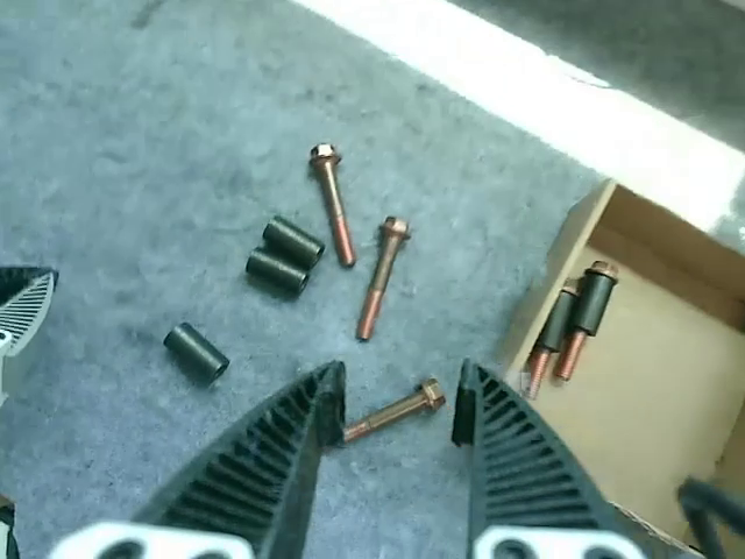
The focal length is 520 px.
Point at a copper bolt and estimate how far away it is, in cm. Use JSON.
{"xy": [324, 156], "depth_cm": 31.9}
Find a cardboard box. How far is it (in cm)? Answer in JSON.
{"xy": [650, 414], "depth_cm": 31.7}
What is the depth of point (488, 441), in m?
0.10
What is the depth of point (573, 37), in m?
0.37
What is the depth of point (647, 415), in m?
0.32
